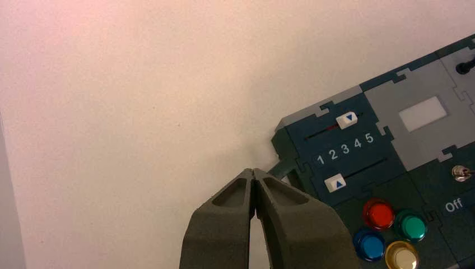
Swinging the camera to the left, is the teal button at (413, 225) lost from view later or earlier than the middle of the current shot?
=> earlier
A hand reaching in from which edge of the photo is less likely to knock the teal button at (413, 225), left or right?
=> left
